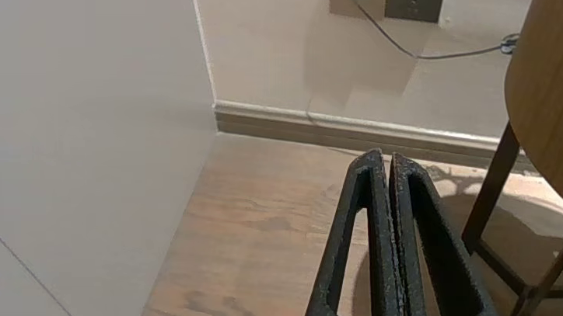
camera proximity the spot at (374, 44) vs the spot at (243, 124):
The spot at (374, 44).
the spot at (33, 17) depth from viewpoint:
509 millimeters.
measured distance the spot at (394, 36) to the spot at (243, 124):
356 millimeters.
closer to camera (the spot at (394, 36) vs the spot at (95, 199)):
The spot at (95, 199).
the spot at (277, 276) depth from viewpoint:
819 millimeters.
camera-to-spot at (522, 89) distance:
433 millimeters.
